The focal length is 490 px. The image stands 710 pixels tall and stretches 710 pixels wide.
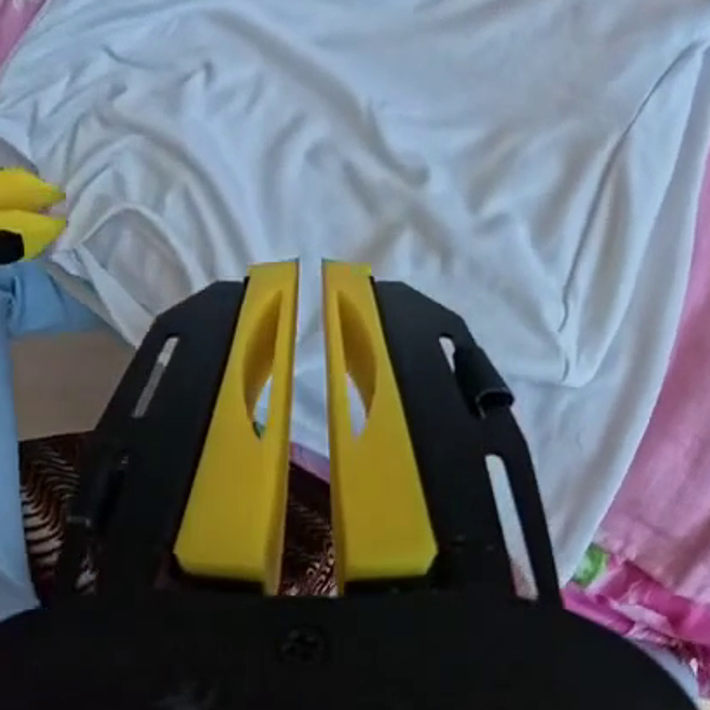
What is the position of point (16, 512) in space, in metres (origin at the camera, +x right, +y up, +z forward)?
(-0.248, -0.130, 0.305)

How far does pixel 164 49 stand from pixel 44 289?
0.318 metres

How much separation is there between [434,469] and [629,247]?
13.7cm

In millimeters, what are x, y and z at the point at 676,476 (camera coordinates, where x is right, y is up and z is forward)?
(131, -54, 176)

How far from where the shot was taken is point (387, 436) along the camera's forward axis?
79 millimetres

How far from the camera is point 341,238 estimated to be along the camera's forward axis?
0.654 ft

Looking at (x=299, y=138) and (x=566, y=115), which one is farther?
(x=299, y=138)

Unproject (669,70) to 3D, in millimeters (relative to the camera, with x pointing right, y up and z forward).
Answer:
(128, 104, 148)

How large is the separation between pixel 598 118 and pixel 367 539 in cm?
17.5

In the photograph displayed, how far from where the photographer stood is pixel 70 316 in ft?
1.580

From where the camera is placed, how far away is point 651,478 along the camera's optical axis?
18.0 cm

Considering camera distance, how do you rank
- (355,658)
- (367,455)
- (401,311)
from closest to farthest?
(355,658)
(367,455)
(401,311)

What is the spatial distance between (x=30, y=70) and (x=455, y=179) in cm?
28.1

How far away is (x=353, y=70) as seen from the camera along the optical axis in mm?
197

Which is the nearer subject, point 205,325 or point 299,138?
point 205,325

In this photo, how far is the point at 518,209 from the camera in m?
0.178

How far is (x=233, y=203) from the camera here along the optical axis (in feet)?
0.681

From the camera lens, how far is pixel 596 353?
174mm

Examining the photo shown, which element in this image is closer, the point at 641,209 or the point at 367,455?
the point at 367,455

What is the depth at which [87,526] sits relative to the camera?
6.3 centimetres

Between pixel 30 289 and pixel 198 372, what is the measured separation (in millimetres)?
445

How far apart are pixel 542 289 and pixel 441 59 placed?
110 mm

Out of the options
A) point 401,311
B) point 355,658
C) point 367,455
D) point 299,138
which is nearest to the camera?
point 355,658
